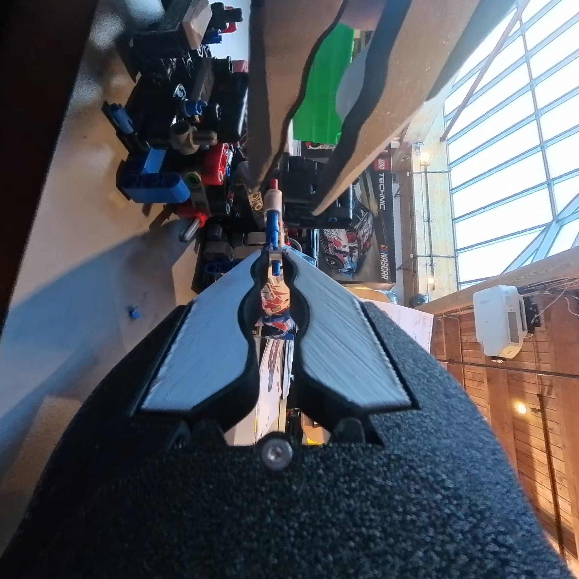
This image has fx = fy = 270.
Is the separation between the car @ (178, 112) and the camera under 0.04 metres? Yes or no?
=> No
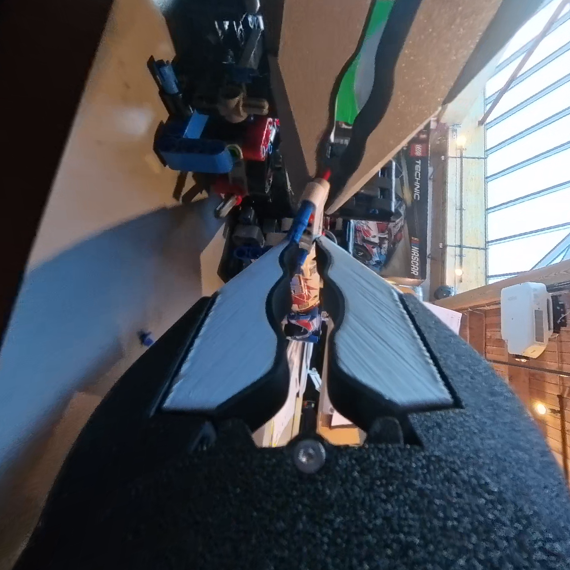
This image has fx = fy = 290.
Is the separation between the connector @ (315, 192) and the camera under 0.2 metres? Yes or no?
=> Yes
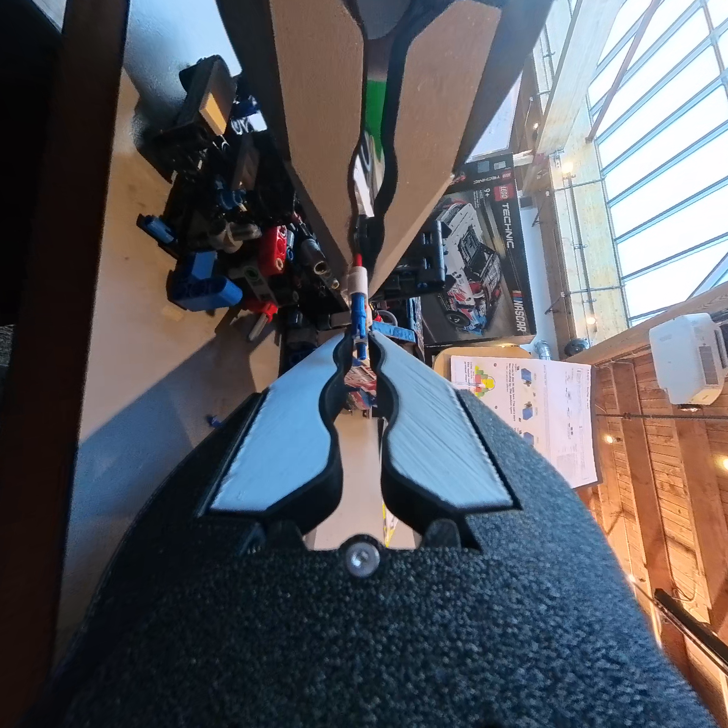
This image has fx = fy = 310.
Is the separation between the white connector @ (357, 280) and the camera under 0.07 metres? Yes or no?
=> No
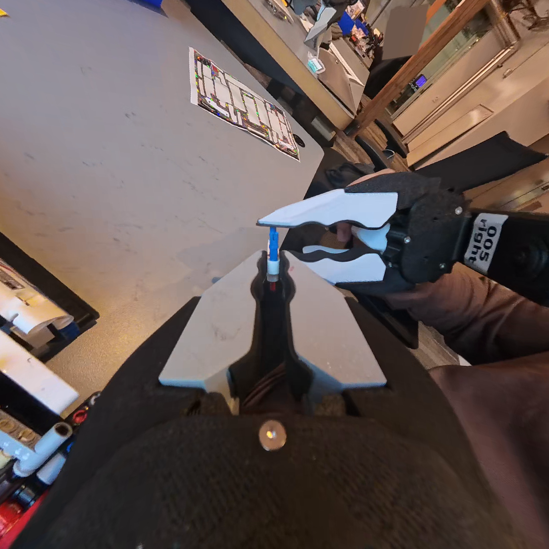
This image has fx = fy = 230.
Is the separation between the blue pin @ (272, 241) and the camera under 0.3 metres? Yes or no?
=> Yes
